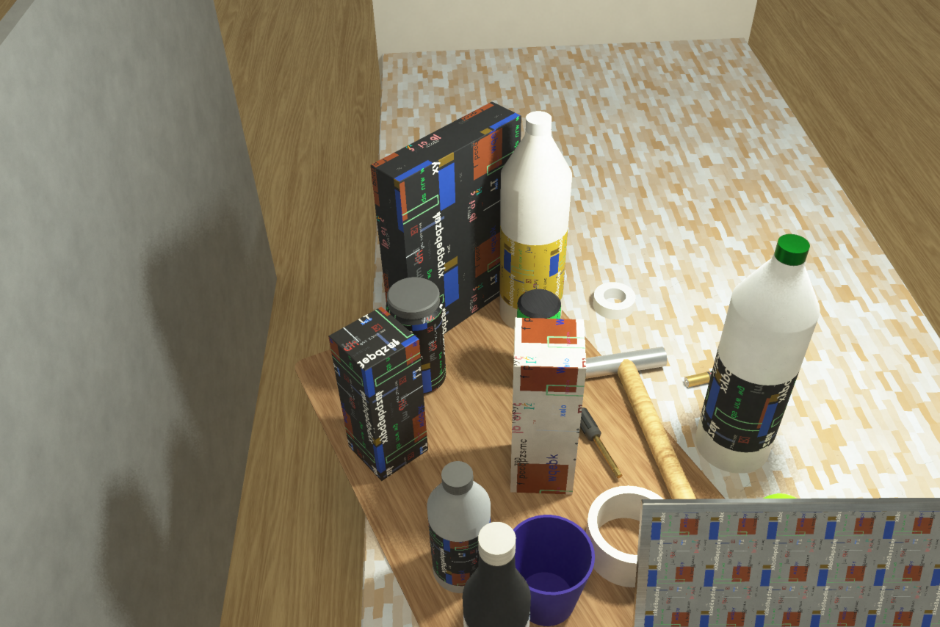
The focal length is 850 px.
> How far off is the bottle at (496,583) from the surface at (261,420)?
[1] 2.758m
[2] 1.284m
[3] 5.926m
[2] 1.284m
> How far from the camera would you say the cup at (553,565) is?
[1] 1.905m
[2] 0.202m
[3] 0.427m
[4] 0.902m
[4] 0.902m
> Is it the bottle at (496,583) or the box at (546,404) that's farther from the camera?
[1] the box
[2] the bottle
[1] the box
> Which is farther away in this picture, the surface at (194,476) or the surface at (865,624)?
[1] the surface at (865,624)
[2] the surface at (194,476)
[2] the surface at (194,476)
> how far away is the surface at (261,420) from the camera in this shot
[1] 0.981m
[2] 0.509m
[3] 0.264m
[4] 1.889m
[4] 1.889m
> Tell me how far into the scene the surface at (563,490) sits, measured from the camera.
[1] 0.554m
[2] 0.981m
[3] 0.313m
[2] 0.981m
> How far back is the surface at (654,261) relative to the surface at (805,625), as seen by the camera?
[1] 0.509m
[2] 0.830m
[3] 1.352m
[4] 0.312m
[1] 0.509m
